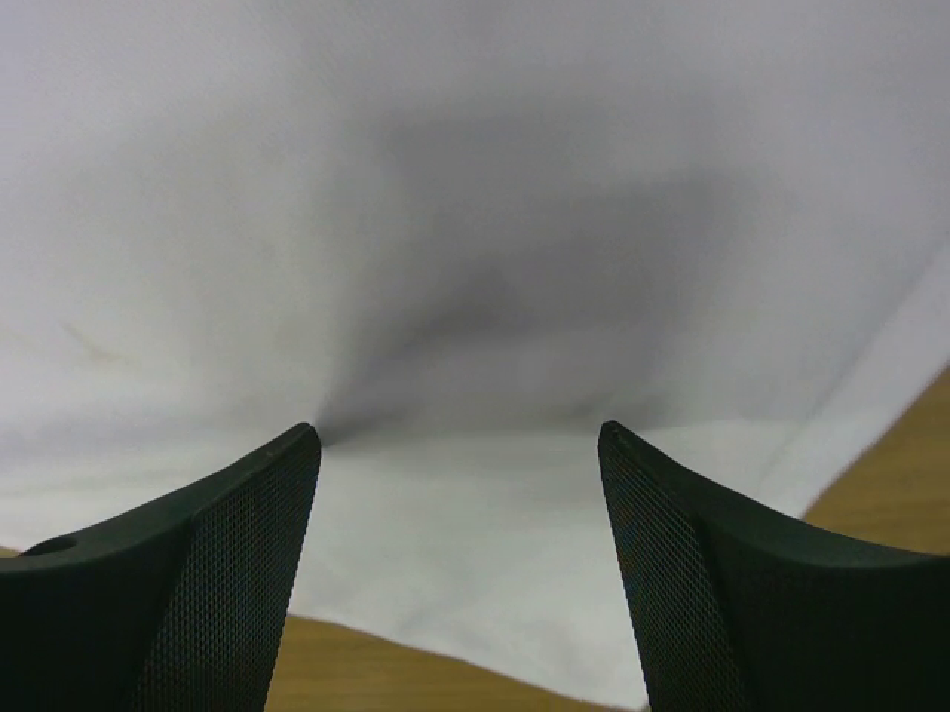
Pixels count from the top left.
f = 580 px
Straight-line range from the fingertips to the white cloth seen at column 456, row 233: 2 inches.
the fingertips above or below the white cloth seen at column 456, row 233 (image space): Below.
